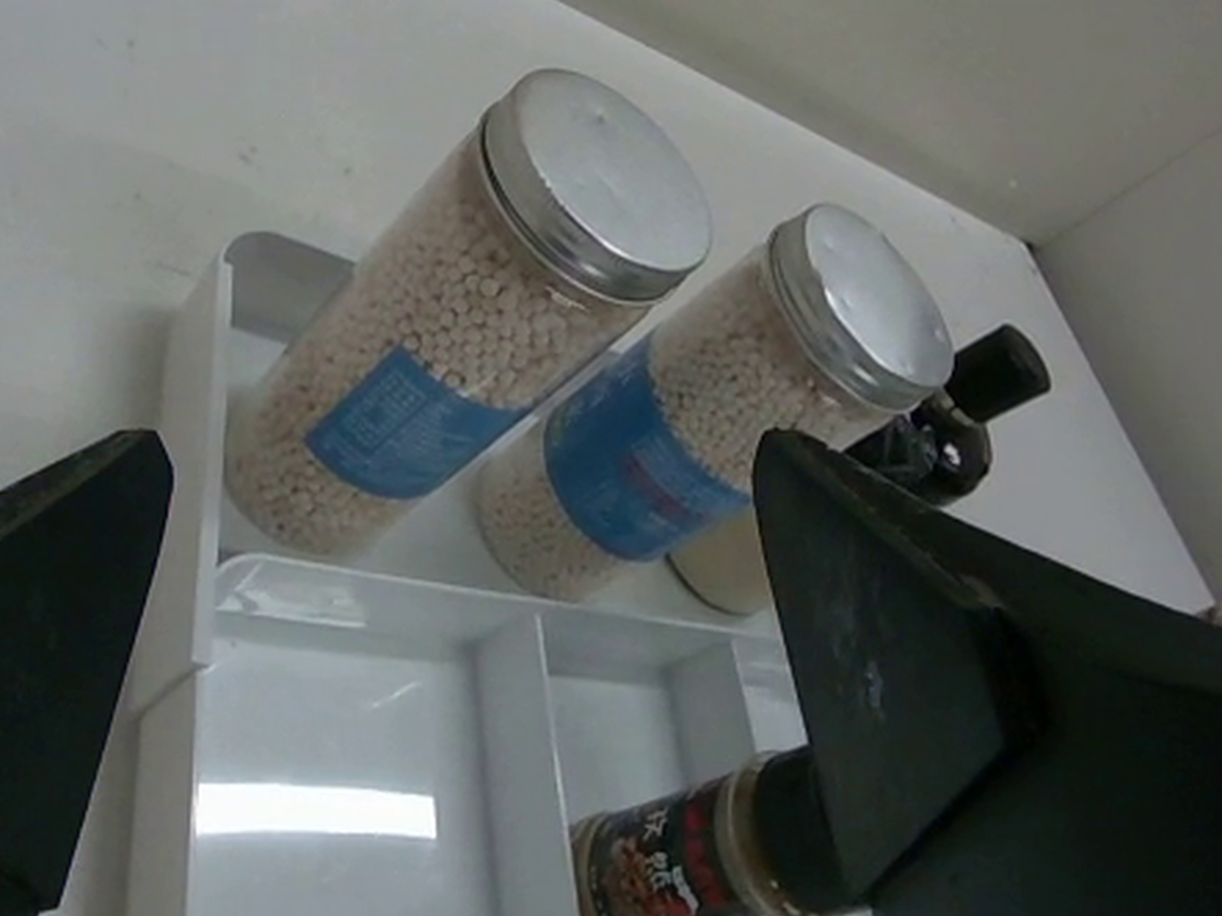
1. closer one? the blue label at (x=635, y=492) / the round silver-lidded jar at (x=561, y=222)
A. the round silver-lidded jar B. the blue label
A
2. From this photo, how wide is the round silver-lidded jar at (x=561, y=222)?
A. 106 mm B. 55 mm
B
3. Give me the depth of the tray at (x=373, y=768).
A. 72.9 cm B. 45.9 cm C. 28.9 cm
C
